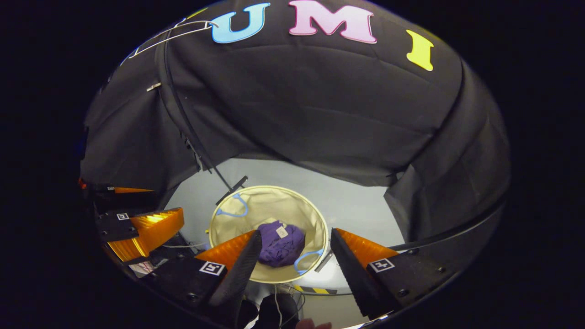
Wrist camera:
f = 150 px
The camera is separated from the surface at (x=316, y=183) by 90 cm.
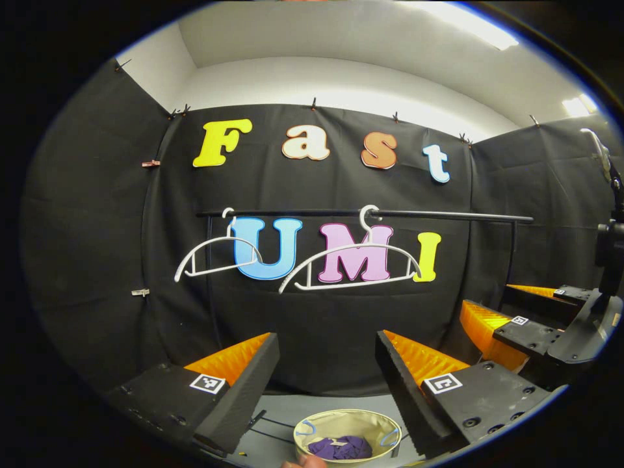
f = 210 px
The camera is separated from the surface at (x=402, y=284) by 97 cm.
